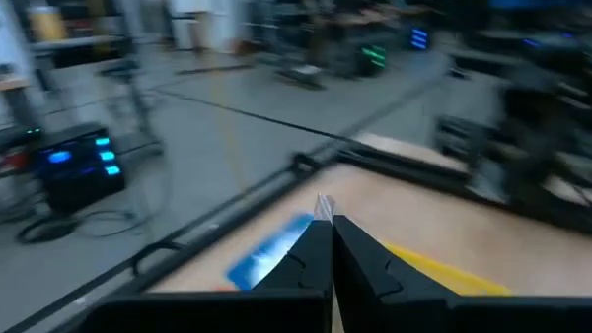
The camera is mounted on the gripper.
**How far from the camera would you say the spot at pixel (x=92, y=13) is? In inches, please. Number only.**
94.5

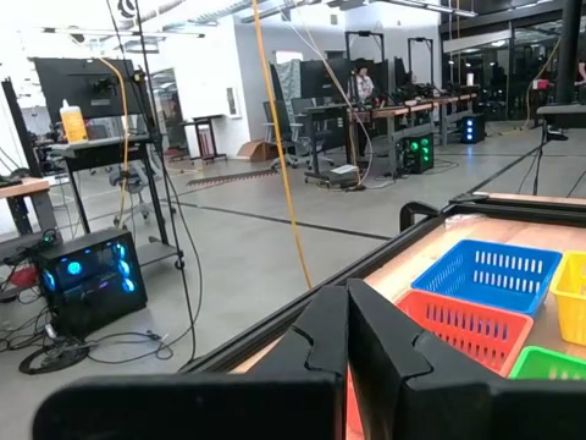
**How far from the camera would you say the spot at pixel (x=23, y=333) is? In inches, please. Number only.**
92.6

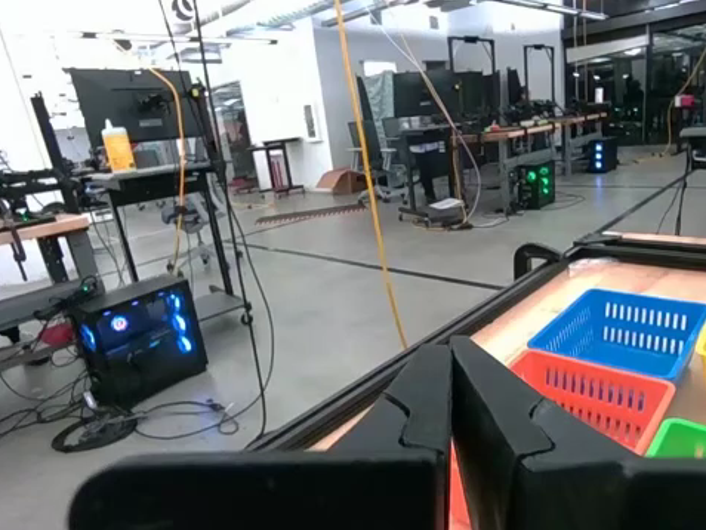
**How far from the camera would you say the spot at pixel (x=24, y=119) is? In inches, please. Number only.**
160.8

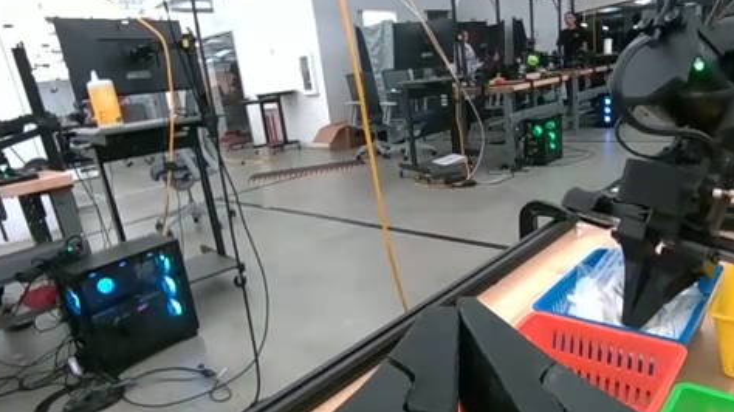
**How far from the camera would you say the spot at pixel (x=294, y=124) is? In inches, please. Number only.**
252.6

